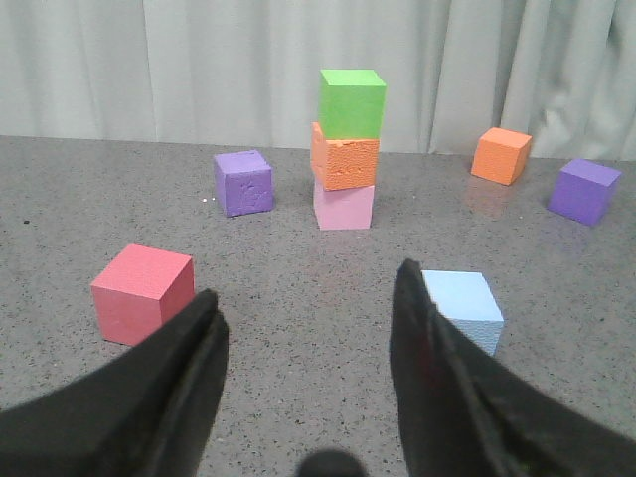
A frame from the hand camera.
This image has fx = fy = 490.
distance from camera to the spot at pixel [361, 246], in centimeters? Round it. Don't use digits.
Fifty-seven centimetres
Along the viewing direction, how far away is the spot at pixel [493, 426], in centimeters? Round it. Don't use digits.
Seven centimetres
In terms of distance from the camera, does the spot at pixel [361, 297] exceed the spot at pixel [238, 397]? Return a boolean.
True
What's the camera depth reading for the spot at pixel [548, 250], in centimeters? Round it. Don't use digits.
Fifty-eight centimetres
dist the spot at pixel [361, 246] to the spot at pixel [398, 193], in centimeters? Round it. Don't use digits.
Fifteen centimetres
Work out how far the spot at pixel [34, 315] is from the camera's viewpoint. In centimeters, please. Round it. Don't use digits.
Forty-four centimetres
